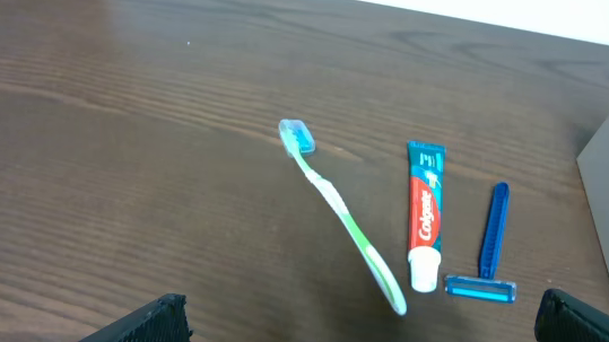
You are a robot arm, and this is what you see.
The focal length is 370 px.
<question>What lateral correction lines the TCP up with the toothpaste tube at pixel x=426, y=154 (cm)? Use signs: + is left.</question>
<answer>-6.2</answer>
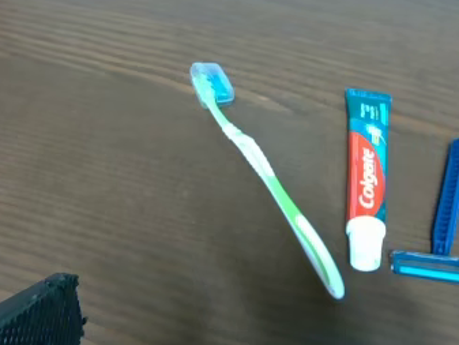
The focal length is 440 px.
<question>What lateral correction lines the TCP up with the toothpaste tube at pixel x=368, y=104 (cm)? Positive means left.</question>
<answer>-6.2</answer>
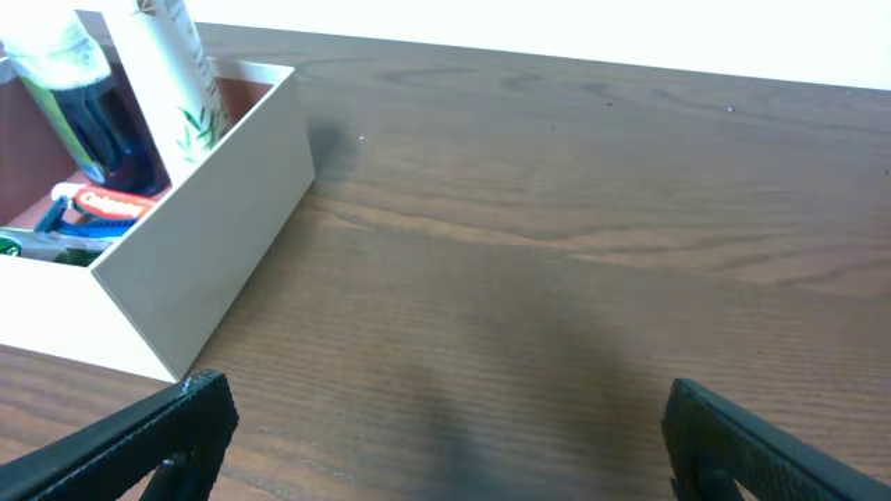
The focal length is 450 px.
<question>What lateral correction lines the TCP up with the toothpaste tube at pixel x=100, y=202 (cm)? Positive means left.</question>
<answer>23.5</answer>
